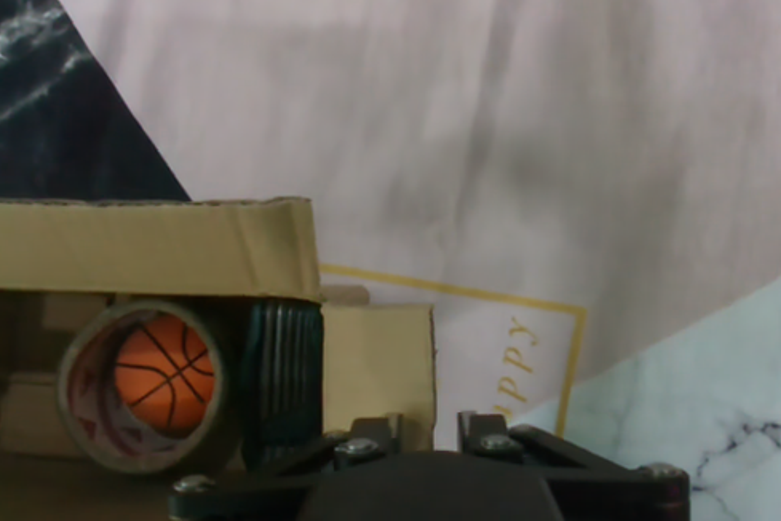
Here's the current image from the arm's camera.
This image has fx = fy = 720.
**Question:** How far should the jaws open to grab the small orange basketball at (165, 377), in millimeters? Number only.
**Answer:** 57

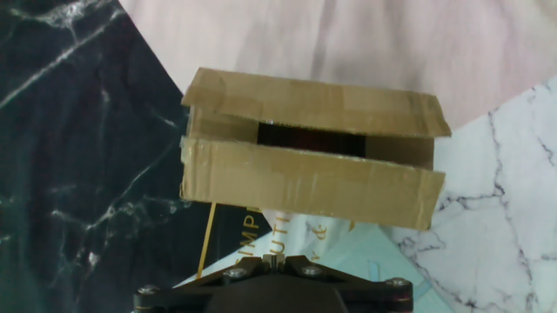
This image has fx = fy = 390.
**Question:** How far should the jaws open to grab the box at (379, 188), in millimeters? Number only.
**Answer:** 112

